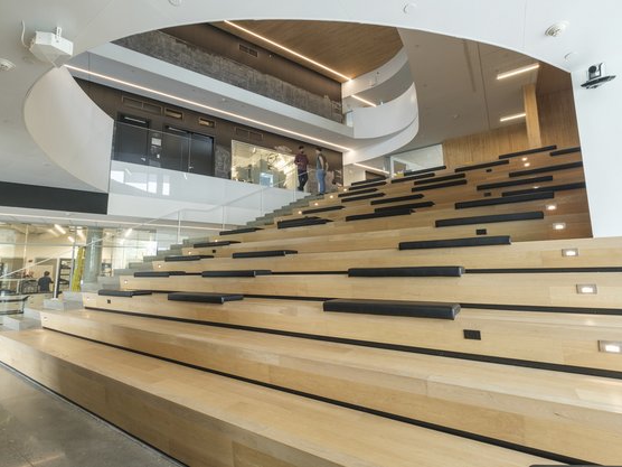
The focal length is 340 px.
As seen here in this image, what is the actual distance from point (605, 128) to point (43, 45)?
3.70 m

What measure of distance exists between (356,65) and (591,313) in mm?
12194

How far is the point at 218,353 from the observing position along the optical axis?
2.05 m

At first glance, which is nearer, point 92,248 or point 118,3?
point 118,3

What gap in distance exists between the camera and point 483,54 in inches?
214

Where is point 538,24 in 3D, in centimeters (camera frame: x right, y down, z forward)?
(150, -137, 222)

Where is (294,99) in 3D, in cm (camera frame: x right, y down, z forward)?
(-51, -423, 1066)

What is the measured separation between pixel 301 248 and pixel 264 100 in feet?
23.3

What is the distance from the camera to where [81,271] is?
229 inches

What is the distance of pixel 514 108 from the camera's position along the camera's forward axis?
23.7 ft

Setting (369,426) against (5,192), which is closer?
(369,426)

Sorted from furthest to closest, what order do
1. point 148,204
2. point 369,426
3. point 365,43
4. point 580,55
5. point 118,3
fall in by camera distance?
1. point 365,43
2. point 148,204
3. point 580,55
4. point 118,3
5. point 369,426

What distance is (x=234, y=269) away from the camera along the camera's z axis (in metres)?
3.53

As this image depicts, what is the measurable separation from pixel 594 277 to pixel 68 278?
7.50m

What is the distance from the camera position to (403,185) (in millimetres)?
5696

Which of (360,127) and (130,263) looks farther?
(360,127)

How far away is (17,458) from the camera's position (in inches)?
69.4

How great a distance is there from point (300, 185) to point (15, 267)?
6525 mm

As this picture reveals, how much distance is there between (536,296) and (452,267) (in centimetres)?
43

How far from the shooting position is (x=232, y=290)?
2986mm

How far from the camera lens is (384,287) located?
7.07 ft

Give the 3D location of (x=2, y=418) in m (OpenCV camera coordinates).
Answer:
(-2.05, 1.23, 2.25)

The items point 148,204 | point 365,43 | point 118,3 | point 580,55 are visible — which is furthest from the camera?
point 365,43
